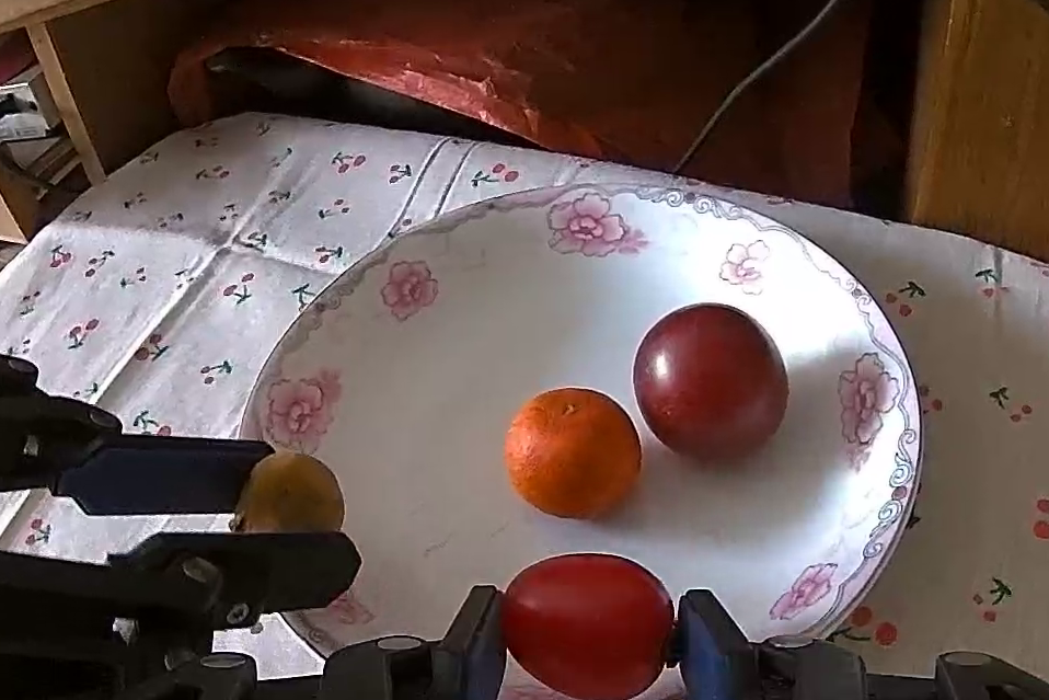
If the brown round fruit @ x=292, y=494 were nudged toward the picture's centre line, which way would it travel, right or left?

right

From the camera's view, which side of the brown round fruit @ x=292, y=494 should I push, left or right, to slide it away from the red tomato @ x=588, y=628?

right

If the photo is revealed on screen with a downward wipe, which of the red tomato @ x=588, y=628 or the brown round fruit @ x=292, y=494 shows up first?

the brown round fruit

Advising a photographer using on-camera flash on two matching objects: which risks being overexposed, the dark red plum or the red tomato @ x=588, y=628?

the red tomato

